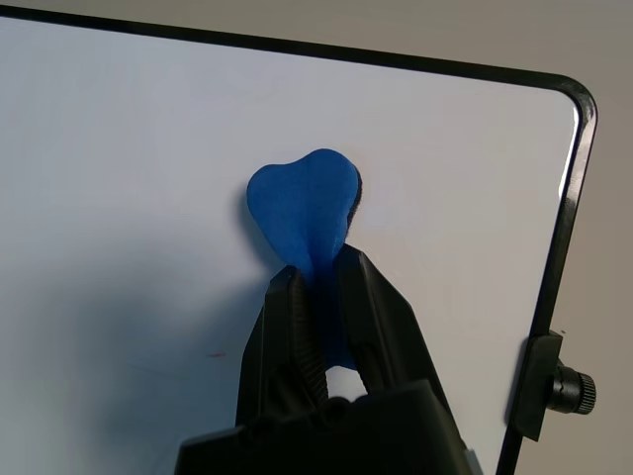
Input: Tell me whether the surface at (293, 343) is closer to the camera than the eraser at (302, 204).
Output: yep
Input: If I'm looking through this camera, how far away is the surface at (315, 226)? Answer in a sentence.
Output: Along the camera's viewing axis, the surface at (315, 226) is 5.0 in out.
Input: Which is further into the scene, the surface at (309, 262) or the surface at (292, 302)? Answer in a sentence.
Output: Between the surface at (309, 262) and the surface at (292, 302), the object deeper in the scene is the surface at (309, 262).
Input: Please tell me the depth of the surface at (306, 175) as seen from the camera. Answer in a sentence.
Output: Looking through the camera, the surface at (306, 175) is about 5.3 in away.
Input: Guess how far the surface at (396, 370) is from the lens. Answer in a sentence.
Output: The distance between the camera and the surface at (396, 370) comes out to 3.0 in.
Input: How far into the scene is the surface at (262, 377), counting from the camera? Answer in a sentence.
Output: The surface at (262, 377) has a depth from the camera of 3.3 in.
